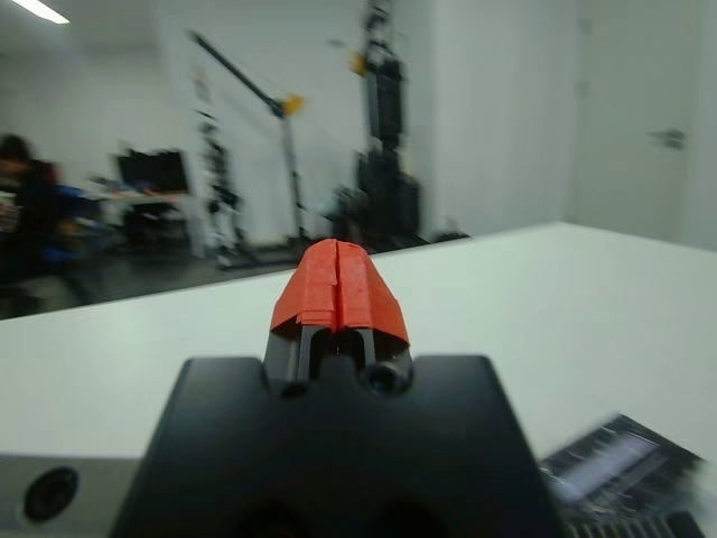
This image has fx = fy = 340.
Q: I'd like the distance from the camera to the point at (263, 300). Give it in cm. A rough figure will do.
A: It's about 49 centimeters away.
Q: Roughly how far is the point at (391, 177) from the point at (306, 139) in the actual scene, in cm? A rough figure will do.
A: Close to 90 centimeters.
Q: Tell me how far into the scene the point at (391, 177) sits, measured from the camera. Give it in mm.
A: Looks like 1570 millimeters.
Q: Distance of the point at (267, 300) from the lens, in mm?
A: The point at (267, 300) sits about 492 millimeters away.
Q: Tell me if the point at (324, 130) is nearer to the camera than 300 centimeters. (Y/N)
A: Y
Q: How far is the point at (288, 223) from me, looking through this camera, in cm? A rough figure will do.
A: 235 centimeters.
